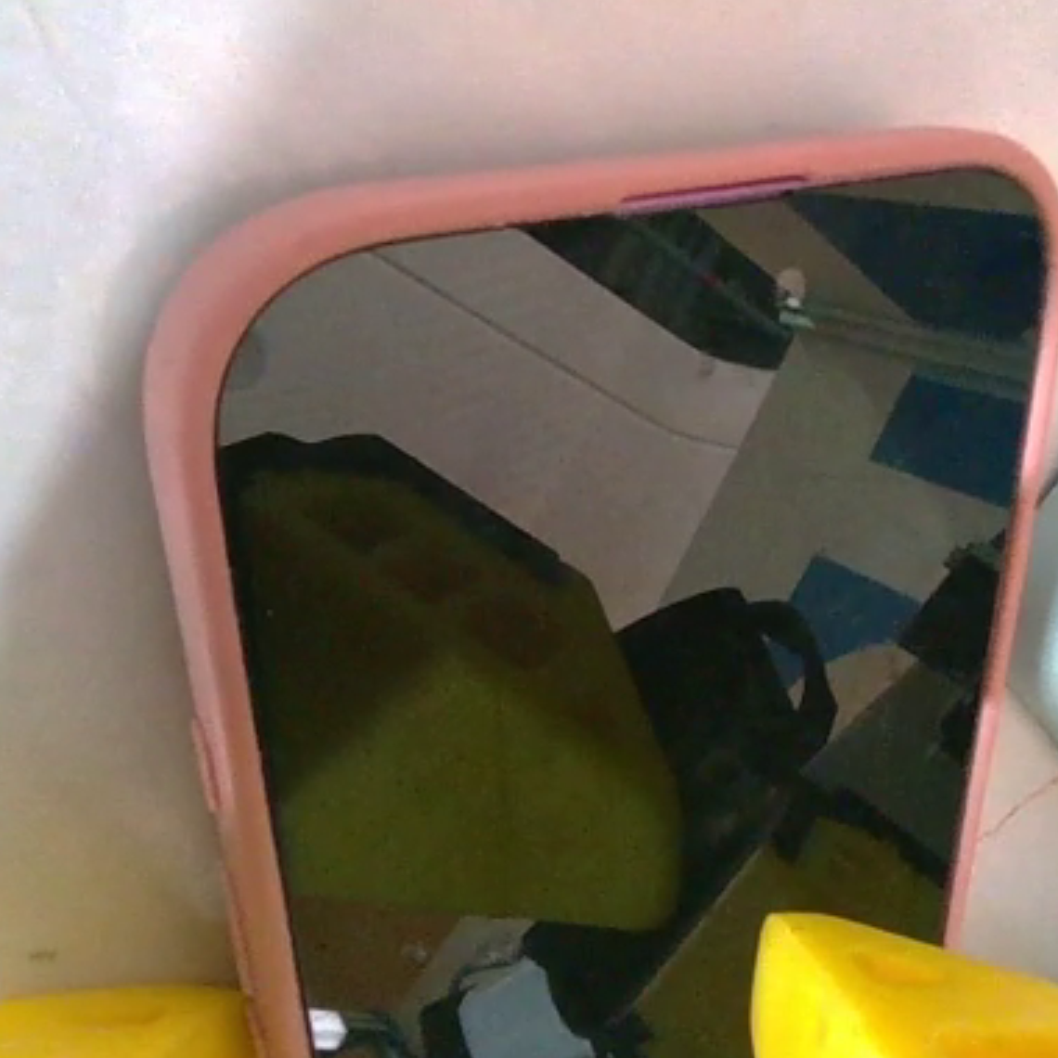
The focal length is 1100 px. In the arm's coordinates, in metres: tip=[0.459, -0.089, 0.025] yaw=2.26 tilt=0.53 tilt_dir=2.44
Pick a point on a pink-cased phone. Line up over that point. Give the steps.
Pink-cased phone: at (277, 246)
Spot straight below the gripper: (490, 970)
Offset right in the picture ≈ -0.016 m
Offset up in the picture ≈ 0.061 m
Picture right, in the arm's axes = (cos(yaw), sin(yaw)) = (cos(2.26), sin(2.26)) = (-0.636, 0.772)
Picture up, in the arm's axes = (-sin(yaw), cos(yaw)) = (-0.772, -0.636)
Move = offset right * picture right + offset up * picture up = -0.016 * (-0.636, 0.772) + 0.061 * (-0.772, -0.636) = (-0.037, -0.051) m
New position = tip + move = (0.459, -0.089) + (-0.037, -0.051) = (0.422, -0.140) m
Distance to move = sqrt((-0.037)^2 + (-0.051)^2) = 0.063 m
Lined up already (within 0.02 m)? 0.063 >= 0.02, so no
